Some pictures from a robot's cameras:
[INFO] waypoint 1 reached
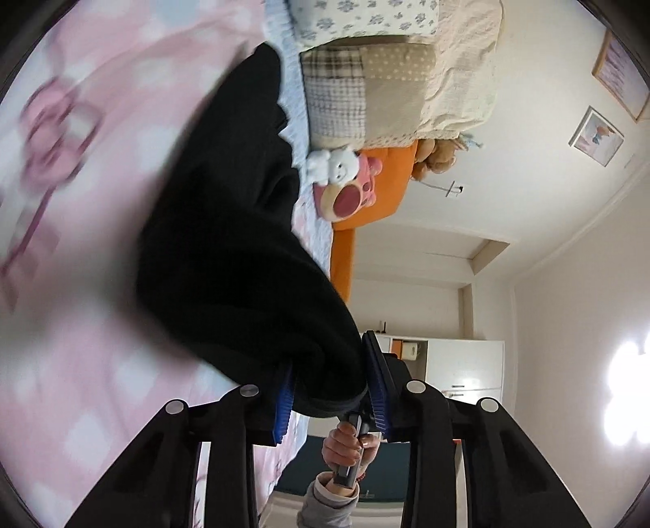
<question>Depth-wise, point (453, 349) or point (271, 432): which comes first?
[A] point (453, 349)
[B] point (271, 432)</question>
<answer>B</answer>
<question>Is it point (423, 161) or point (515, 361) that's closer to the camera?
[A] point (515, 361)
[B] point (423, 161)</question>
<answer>B</answer>
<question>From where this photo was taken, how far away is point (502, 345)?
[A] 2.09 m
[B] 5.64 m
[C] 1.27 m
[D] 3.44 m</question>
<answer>A</answer>
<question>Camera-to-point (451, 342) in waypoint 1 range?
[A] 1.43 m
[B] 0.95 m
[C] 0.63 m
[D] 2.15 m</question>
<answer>D</answer>
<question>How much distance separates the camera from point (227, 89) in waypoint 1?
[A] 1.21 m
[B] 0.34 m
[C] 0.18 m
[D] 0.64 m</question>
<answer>C</answer>
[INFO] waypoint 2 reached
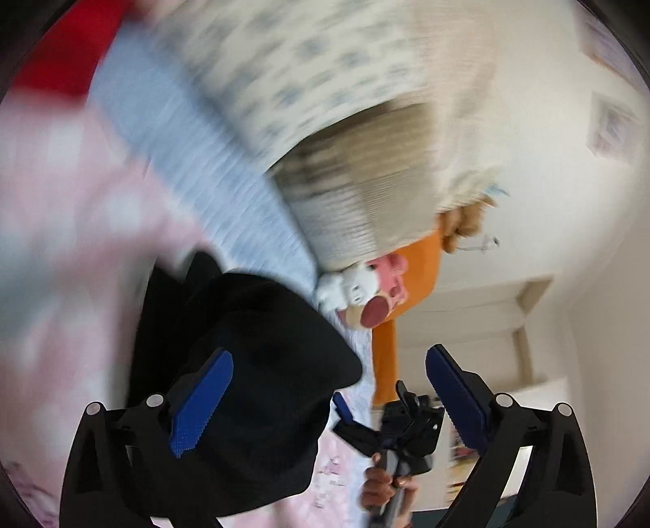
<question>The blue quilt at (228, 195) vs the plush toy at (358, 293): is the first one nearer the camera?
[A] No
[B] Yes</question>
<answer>B</answer>
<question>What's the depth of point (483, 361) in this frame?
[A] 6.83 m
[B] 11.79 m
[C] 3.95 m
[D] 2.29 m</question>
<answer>D</answer>
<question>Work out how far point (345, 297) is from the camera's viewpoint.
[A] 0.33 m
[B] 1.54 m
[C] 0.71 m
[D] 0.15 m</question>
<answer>C</answer>
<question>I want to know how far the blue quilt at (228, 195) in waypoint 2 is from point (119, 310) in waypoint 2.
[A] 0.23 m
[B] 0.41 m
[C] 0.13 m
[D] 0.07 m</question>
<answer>A</answer>
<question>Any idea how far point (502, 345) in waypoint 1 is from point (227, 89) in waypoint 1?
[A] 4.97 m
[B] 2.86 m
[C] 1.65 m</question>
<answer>B</answer>
